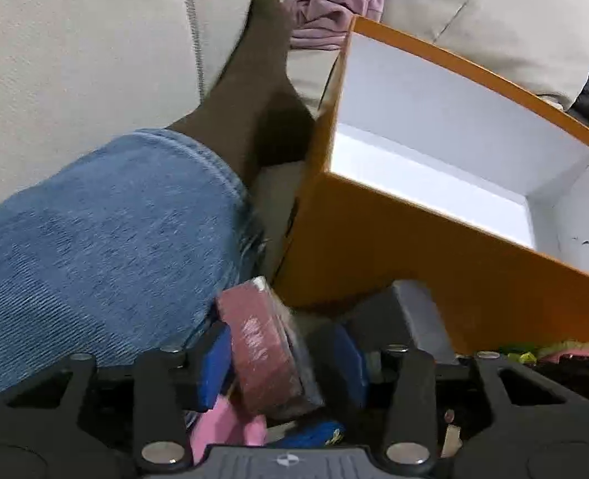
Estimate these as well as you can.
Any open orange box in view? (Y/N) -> Y
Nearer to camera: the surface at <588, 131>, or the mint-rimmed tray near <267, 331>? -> Not in view
